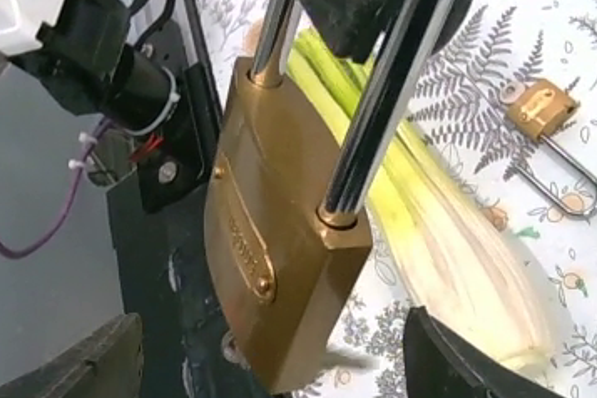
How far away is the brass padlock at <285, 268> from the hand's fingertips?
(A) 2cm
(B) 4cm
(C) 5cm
(B)
